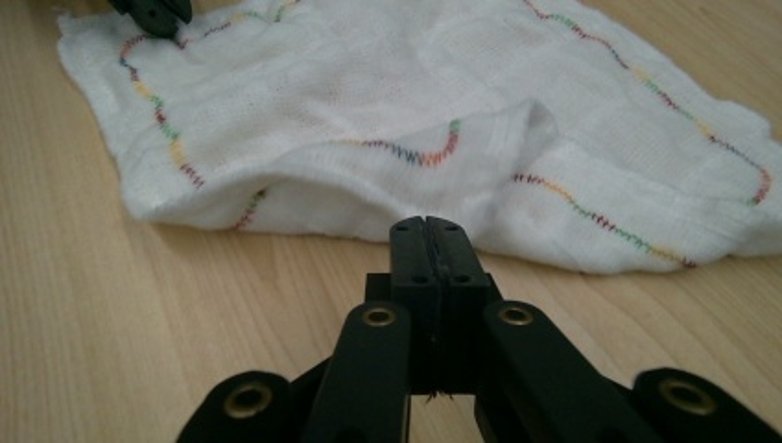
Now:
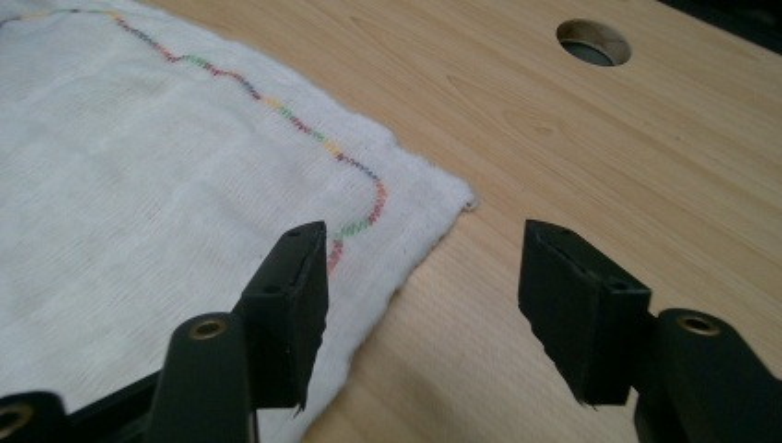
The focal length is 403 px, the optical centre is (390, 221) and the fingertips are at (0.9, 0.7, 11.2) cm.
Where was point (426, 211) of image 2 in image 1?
out of view
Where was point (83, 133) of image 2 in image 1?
[482, 66]
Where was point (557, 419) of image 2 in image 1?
out of view
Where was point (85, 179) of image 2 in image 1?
[491, 106]
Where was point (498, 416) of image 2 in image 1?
out of view
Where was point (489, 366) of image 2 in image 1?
out of view
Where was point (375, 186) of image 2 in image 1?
[758, 171]
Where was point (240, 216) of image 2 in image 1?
[629, 170]
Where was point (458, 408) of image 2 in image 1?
out of view
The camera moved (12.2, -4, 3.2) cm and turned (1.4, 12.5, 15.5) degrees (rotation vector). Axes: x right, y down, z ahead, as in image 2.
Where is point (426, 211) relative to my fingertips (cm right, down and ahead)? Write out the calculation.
In image 1: out of view, so can't triangulate
Depth ≈ 18.0 cm
Right of the camera = (x − centre x) × depth / focal length = (426 − 390) × 18.0 / 403 = 1.6 cm
Down from the camera = (y − centre y) × depth / focal length = (211 − 221) × 18.0 / 403 = -0.4 cm
Offset = (right, down, depth) − fingertips = (1.6, -0.4, 18.0) − (0.9, 0.7, 11.2) = (0.7, -1.1, 6.8) cm
Between the fingers? no
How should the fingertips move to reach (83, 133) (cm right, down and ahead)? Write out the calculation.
In image 1: (482, 66)
Lens distortion: small
Without the rotation = (482, 66) rotated by (-1.4, -12.5, -15.5) degrees = (351, 72)
Shift in x = 351 − 83 = 268 px
Pixels from centre = 351 − 390 = -39 px
Depth = (focal length × move right − pixels from centre × move ahead) / shift = (403 × 12.2 − (-39) × 3.2) / 268 = (4916.6 − (-124.8)) / 268 = 5041.4 / 268 = 18.8 cm
Right of the camera ≈ -14.5 cm
Down from the camera ≈ -4.1 cm
Offset = (right, down, depth) − fingertips = (-14.5, -4.1, 18.8) − (0.9, 0.7, 11.2) = (-15.4, -4.8, 7.6) cm
Between the fingers? no
